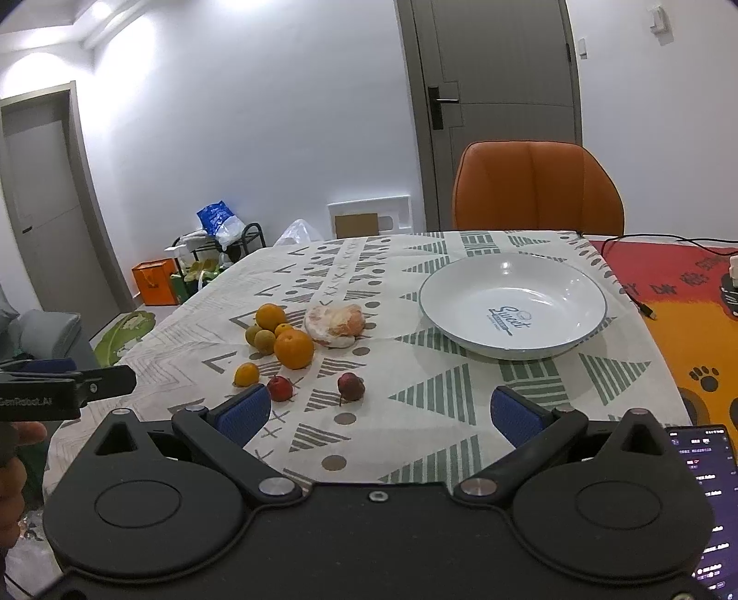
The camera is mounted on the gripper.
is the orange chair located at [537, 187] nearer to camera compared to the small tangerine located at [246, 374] no
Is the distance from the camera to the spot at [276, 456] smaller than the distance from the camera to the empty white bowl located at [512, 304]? yes
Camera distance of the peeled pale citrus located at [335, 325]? Somewhere near 377 millimeters.
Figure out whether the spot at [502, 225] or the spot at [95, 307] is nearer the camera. The spot at [502, 225] is closer.
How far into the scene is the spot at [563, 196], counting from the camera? Close to 799 millimeters.
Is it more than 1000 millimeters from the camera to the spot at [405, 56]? yes
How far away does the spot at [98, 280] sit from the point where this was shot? Roughly 2155 millimeters from the viewpoint.
